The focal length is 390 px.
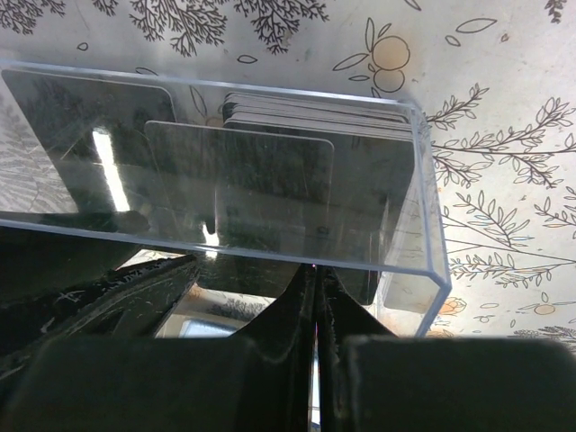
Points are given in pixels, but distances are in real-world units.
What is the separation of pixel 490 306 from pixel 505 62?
0.416 feet

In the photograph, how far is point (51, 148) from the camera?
153 millimetres

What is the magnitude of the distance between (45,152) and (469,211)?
0.16 meters

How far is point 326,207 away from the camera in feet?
0.39

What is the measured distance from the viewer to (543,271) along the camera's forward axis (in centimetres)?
15.7

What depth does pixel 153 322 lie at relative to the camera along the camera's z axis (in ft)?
0.42

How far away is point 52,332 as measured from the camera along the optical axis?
8.5cm

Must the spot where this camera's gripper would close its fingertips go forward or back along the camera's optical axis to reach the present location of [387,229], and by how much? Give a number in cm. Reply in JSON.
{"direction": "back", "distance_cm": 3.4}

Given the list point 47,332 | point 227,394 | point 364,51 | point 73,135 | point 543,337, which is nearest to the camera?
point 227,394

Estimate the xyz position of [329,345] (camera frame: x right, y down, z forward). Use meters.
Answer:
(0.008, 0.024, 0.073)

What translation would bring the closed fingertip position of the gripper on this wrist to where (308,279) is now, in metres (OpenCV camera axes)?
(-0.005, 0.000, -0.029)

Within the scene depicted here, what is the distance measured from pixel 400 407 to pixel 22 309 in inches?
3.39

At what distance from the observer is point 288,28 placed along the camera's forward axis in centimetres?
10.5

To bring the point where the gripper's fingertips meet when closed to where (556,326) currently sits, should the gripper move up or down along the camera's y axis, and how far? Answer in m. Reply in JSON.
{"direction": "down", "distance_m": 0.036}

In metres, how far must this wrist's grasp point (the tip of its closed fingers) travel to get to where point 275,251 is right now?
0.04

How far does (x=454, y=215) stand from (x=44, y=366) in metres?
0.14

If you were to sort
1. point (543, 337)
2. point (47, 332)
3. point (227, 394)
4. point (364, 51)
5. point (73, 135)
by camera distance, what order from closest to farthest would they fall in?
point (227, 394)
point (47, 332)
point (364, 51)
point (73, 135)
point (543, 337)

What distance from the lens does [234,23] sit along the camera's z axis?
10.7 cm

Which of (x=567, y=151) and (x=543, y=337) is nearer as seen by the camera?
(x=567, y=151)

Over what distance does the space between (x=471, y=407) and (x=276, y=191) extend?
9.7 centimetres

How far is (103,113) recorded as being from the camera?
135mm

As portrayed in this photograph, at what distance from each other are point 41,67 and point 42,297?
0.08m

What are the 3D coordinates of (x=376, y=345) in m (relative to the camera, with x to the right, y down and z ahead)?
(0.008, 0.011, 0.033)

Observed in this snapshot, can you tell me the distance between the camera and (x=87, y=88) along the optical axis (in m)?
0.13

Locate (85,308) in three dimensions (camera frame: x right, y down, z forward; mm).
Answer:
(-47, 22, 95)

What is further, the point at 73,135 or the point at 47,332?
the point at 73,135

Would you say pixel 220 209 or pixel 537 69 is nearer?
pixel 537 69
